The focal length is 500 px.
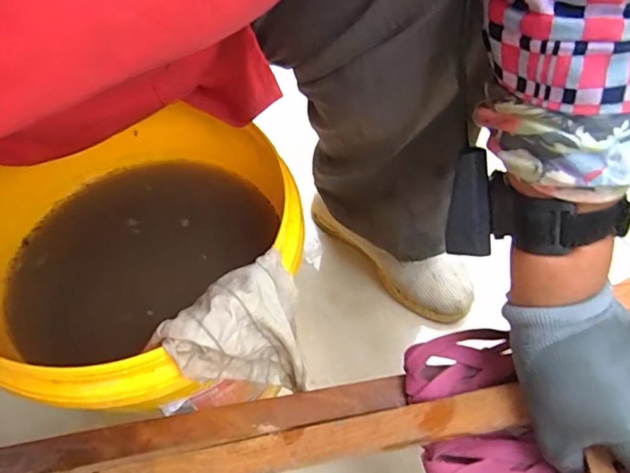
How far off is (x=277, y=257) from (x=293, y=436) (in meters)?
0.14

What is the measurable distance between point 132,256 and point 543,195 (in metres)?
0.34

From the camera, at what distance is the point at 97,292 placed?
43.3 centimetres

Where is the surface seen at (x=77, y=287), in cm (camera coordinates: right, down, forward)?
(-20.1, 4.4, 43.6)

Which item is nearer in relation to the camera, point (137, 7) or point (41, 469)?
point (137, 7)

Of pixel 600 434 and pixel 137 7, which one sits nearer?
pixel 137 7

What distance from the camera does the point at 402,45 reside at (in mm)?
291

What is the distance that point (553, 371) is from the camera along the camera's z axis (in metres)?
0.29

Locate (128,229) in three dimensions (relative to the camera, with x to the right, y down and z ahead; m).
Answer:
(-0.171, -0.006, 0.471)

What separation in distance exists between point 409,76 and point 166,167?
0.963ft

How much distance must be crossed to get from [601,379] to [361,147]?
0.771 ft

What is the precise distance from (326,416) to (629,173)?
25.9 centimetres

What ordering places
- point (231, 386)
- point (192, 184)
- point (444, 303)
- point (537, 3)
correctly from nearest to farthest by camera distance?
1. point (537, 3)
2. point (231, 386)
3. point (192, 184)
4. point (444, 303)

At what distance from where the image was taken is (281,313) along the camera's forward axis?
1.125ft

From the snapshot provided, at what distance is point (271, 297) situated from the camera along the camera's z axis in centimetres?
33.7

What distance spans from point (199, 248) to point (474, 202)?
0.25 metres

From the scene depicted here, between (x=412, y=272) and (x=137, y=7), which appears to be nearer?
(x=137, y=7)

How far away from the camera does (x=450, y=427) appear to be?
33.8 centimetres

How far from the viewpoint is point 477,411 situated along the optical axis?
33.6 cm

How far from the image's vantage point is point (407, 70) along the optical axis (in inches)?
11.98

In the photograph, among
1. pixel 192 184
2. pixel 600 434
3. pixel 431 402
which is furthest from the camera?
pixel 192 184

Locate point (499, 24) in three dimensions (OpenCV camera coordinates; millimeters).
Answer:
(92, -106, 247)

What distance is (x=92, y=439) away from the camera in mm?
378
